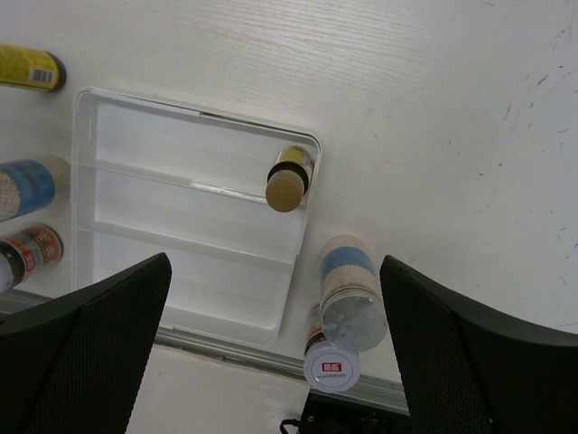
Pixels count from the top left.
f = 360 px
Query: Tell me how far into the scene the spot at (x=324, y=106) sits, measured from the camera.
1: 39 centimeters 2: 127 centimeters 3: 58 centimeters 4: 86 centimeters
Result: 1
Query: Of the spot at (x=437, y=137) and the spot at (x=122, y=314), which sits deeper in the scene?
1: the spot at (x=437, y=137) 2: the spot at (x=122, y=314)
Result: 1
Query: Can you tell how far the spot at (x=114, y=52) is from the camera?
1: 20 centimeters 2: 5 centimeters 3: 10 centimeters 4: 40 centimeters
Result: 4
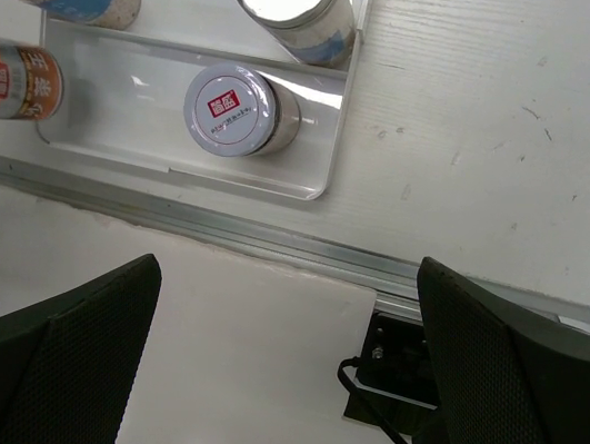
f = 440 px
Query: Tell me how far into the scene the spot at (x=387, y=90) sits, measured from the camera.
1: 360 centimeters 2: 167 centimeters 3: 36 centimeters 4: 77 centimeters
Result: 3
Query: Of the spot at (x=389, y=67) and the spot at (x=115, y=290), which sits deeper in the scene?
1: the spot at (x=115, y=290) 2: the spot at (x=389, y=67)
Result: 2
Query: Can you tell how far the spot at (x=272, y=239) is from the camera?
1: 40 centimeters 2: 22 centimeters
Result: 1
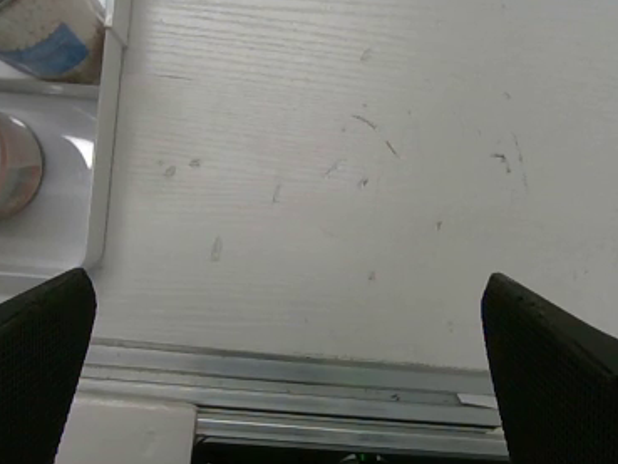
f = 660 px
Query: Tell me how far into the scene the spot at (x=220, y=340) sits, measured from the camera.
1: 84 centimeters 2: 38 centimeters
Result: 2
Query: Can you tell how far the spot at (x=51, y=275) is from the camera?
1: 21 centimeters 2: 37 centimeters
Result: 2
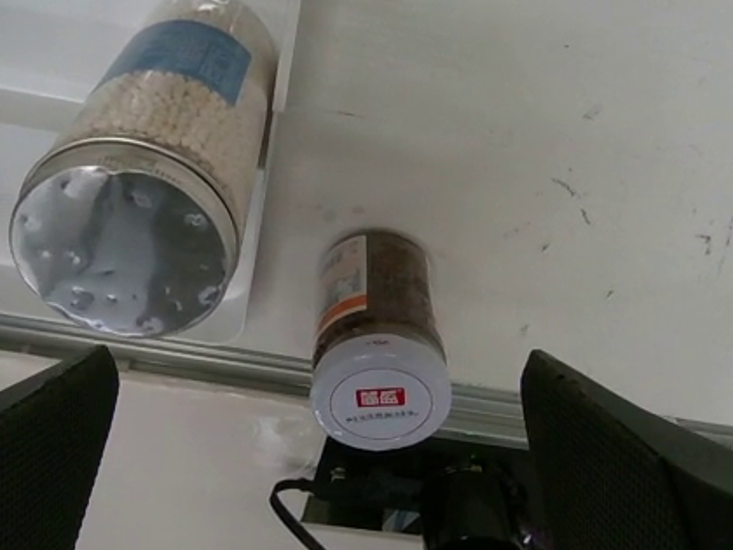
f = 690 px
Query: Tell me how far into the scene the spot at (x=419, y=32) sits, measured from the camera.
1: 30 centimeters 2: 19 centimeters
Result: 1
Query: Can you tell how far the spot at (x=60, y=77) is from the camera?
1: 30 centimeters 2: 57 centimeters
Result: 1
